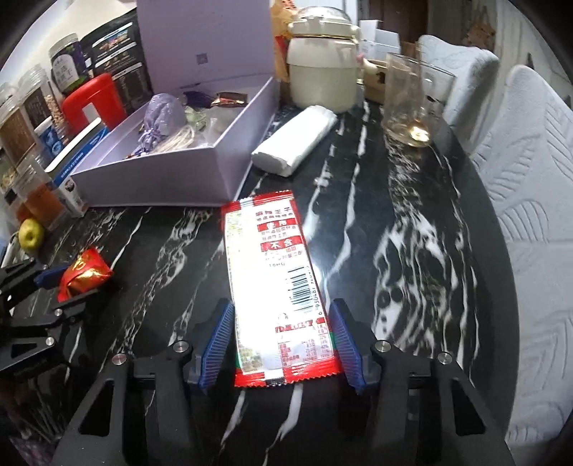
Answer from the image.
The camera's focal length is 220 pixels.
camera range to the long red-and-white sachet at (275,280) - 13 cm
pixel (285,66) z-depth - 24 cm
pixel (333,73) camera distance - 21 cm
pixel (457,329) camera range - 11 cm
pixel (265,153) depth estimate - 18 cm
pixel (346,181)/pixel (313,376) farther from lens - Pixel (346,181)
